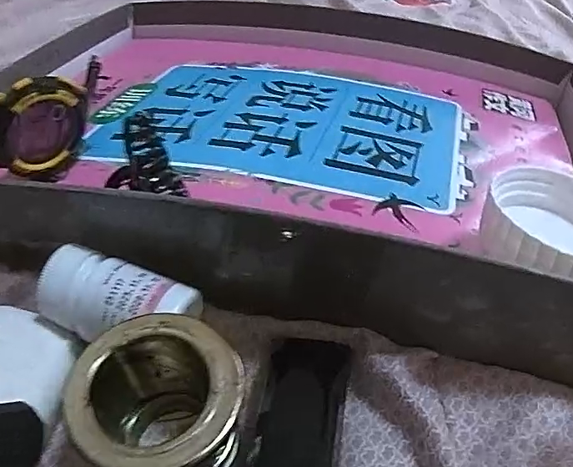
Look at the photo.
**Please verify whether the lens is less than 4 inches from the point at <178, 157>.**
no

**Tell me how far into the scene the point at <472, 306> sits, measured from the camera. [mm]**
129

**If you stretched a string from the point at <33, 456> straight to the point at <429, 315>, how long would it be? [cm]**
11.2

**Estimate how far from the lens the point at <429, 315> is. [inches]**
5.3

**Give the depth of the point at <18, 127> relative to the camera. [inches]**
7.2

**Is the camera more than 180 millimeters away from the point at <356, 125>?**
yes

